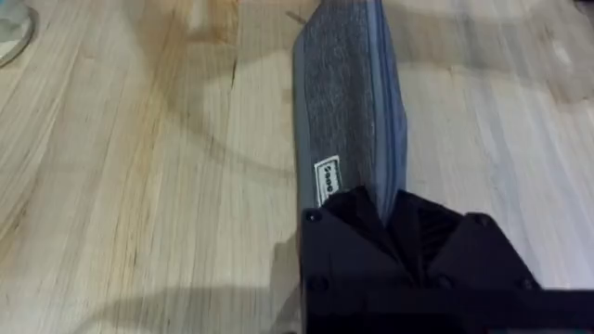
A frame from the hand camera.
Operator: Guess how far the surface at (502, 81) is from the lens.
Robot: I'd say 0.336 m.
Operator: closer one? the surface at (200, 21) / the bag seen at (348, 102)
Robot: Pretty sure it's the bag seen at (348, 102).
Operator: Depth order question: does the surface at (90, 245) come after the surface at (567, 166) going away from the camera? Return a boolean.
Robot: false
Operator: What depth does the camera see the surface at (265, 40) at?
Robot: It's roughly 0.326 m from the lens.
